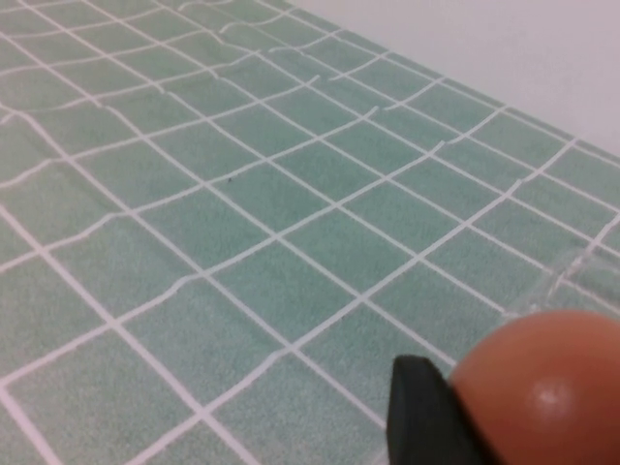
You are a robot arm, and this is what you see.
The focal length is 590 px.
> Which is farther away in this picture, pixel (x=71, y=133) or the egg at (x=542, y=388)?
Pixel (x=71, y=133).
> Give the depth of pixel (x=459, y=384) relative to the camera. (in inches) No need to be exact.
~4 in.
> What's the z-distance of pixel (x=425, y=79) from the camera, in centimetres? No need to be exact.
~40 cm.
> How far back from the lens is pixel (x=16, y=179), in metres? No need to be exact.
~0.25 m.
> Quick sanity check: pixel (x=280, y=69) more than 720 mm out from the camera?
No.
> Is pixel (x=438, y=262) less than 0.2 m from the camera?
No.
